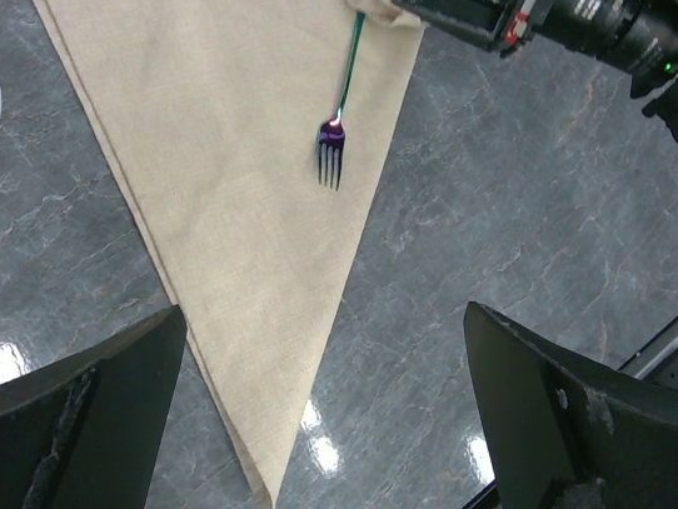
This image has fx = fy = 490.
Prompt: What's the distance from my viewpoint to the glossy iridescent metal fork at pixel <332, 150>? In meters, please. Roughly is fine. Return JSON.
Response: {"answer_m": 0.39}

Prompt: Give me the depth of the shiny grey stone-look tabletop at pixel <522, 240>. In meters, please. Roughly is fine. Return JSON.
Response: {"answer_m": 0.49}

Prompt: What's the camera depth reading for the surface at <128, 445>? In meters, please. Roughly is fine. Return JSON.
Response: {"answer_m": 0.11}

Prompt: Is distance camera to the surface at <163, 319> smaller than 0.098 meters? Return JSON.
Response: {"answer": false}

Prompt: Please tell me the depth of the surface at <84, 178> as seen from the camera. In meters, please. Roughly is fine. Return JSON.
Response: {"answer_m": 0.32}

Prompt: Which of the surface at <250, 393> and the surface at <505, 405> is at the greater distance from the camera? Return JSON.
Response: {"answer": "surface at <250, 393>"}

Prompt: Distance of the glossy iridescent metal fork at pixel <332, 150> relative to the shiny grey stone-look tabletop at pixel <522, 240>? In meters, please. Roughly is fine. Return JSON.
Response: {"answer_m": 0.23}

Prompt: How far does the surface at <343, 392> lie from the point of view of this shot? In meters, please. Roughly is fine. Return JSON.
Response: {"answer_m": 0.40}

